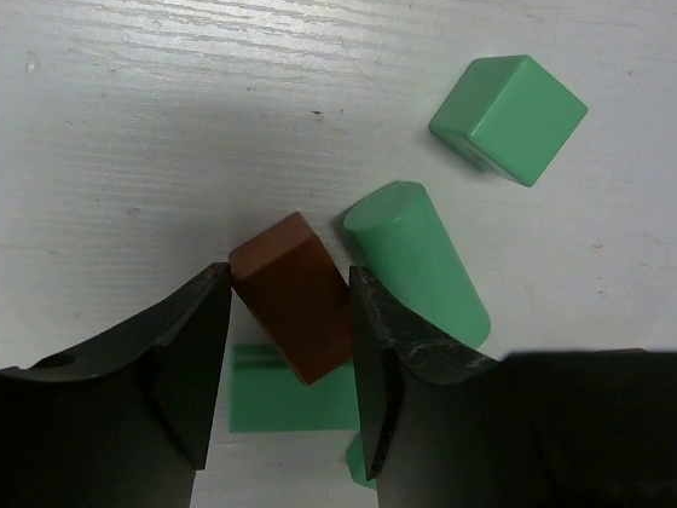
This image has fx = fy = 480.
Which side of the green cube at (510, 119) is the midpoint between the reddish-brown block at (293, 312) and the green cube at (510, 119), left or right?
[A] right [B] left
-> [B]
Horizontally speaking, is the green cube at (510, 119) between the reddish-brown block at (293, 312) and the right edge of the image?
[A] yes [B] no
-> [A]
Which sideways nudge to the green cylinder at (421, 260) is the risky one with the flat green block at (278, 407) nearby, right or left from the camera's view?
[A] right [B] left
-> [B]
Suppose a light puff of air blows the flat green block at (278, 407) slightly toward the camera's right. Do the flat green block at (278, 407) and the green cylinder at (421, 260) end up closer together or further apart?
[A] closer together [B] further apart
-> [A]
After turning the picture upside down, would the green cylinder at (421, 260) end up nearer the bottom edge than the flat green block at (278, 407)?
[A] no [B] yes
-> [B]
